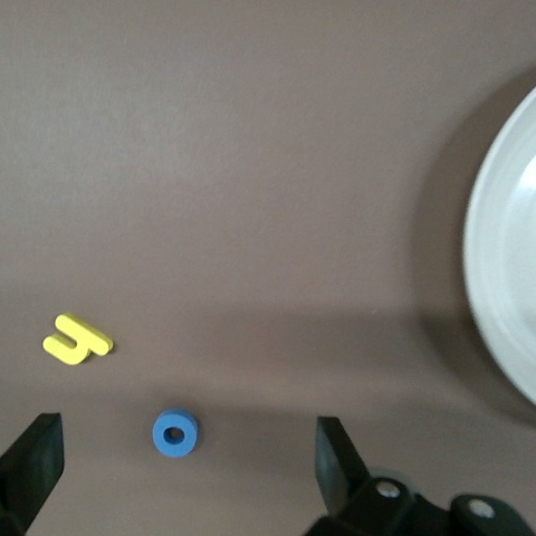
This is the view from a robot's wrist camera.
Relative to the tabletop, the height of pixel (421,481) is 0.0 in.
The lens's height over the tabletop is 9.2 in.
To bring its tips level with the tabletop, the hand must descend 3.0 in.
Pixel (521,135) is 0.6 in above the tabletop.
